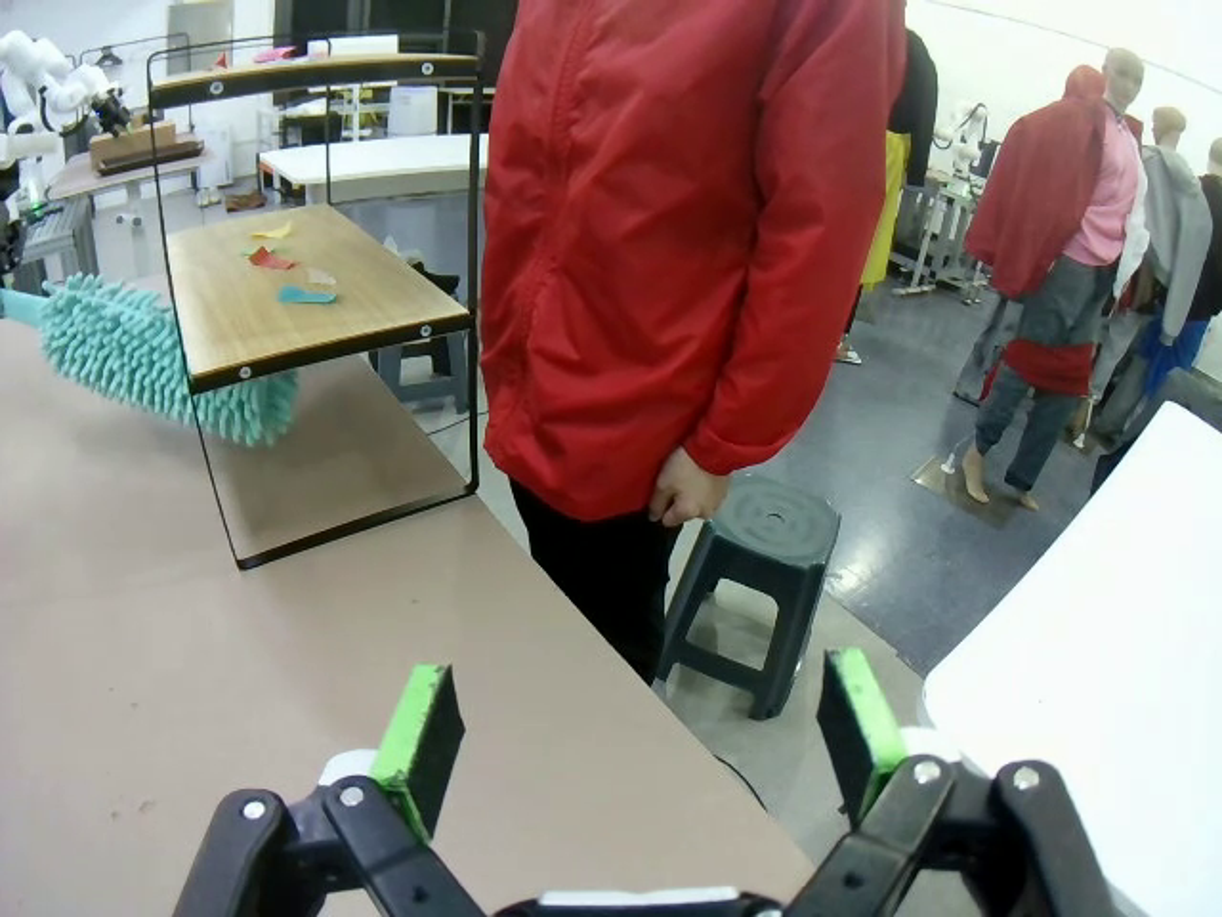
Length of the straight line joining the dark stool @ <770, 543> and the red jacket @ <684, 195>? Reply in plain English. Measured in 3D, the distance from the dark stool @ <770, 543> to the red jacket @ <684, 195> is 86.9 centimeters.
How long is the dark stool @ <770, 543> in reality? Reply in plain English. The true length of the dark stool @ <770, 543>, not its pixel size, is 42.0 centimeters.
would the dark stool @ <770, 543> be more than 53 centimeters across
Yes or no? No
